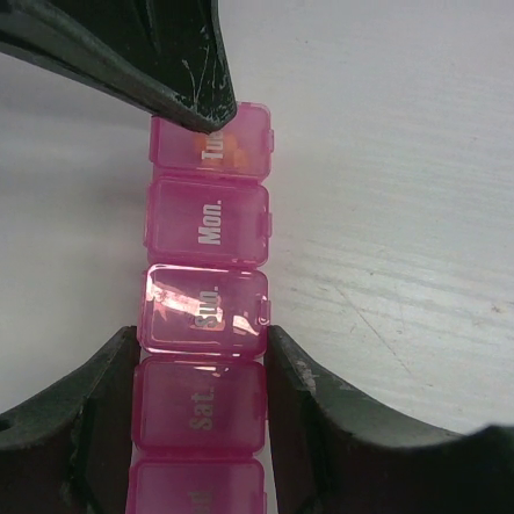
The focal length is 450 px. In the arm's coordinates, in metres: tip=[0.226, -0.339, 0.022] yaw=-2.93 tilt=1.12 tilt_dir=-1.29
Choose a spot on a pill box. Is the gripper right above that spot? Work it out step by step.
Pill box: at (197, 310)
Spot straight below the gripper: (201, 336)
Error right in the picture ~ 0.001 m
Error up in the picture ~ 0.006 m
Picture right, in the arm's axes = (cos(yaw), sin(yaw)) = (cos(-2.93), sin(-2.93)) = (-0.978, -0.210)
Picture up, in the arm's axes = (-sin(yaw), cos(yaw)) = (0.210, -0.978)
Move = error right * picture right + error up * picture up = 0.001 * (-0.978, -0.210) + 0.006 * (0.210, -0.978) = (0.000, -0.006) m
Goal = tip + move = (0.226, -0.339) + (0.000, -0.006) = (0.226, -0.345) m
Distance to move = sqrt(0.000**2 + (-0.006)**2) = 0.006 m
Lined up (within 0.02 m)? 0.006 < 0.02, so yes
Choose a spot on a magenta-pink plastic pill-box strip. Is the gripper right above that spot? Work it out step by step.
Magenta-pink plastic pill-box strip: at (197, 498)
Spot straight below the gripper: (201, 336)
Error right in the picture ~ 0.001 m
Error up in the picture ~ -0.047 m
Picture right, in the arm's axes = (cos(yaw), sin(yaw)) = (cos(-2.93), sin(-2.93)) = (-0.978, -0.210)
Picture up, in the arm's axes = (-sin(yaw), cos(yaw)) = (0.210, -0.978)
Move = error right * picture right + error up * picture up = 0.001 * (-0.978, -0.210) + (-0.047) * (0.210, -0.978) = (-0.011, 0.046) m
Goal = tip + move = (0.226, -0.339) + (-0.011, 0.046) = (0.215, -0.293) m
Distance to move = sqrt((-0.011)**2 + 0.046**2) = 0.047 m
Lined up (within 0.02 m)? 0.047 >= 0.02, so no
